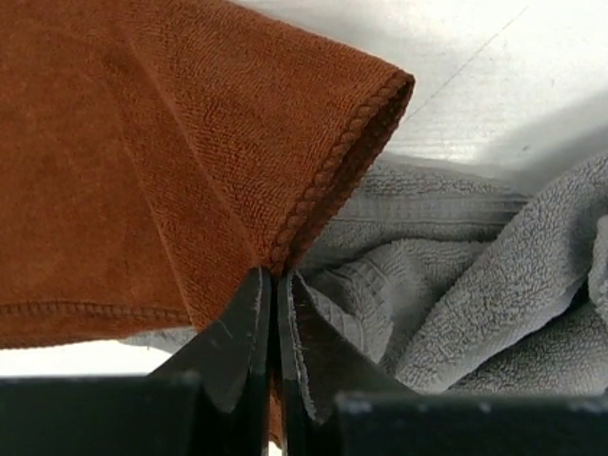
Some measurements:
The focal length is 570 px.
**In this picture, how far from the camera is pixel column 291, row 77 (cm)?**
Roughly 16.1 centimetres from the viewpoint.

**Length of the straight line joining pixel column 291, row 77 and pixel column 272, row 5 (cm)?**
5.5 centimetres or so.

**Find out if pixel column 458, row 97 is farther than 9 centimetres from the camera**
Yes

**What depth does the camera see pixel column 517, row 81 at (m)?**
It's roughly 0.207 metres from the lens.

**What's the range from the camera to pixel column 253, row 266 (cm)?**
Its depth is about 14.8 centimetres.

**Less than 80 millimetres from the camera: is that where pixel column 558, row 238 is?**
No

